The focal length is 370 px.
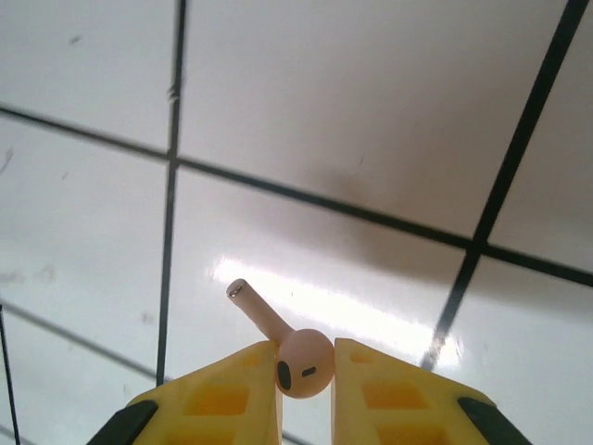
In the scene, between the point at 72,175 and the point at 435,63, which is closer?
the point at 435,63

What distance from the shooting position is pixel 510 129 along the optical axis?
9.0 centimetres

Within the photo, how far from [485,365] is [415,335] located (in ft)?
0.07

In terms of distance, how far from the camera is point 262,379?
0.230ft

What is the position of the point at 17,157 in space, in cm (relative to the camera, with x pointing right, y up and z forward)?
(-11.5, 2.9, 15.0)

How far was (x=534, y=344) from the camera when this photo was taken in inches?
4.09

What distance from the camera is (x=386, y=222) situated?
0.352 ft

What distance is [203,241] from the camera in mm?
131

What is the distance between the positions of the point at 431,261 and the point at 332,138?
1.81 inches

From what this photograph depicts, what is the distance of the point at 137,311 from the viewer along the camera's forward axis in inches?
6.06

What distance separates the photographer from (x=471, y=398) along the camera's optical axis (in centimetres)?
6.1

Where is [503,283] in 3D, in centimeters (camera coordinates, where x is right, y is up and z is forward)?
(5.8, -1.6, 10.1)

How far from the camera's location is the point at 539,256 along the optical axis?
0.10 metres

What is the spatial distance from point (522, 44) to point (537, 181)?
0.03m

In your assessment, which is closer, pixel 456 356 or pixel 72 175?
pixel 456 356

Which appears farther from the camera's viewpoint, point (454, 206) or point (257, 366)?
point (454, 206)

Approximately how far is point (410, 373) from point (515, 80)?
72mm

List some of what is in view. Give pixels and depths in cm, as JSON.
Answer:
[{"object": "white gridded tabletop", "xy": [371, 111], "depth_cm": 9.9}]
